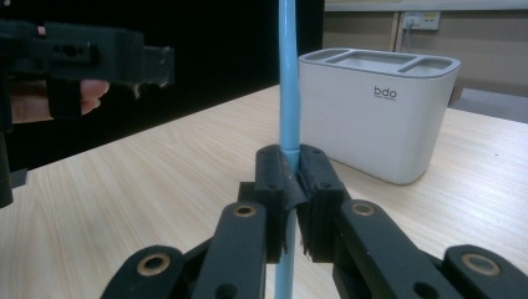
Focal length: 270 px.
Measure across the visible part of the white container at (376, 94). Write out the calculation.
Real size ≈ 13.4 cm
Edges: (368, 172), (380, 52)
Size in pixels = √((380 − 368)² + (172 − 52)²) = 121 px
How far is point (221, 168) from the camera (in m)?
0.33
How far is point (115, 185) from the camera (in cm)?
31.7
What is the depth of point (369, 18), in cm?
156.5
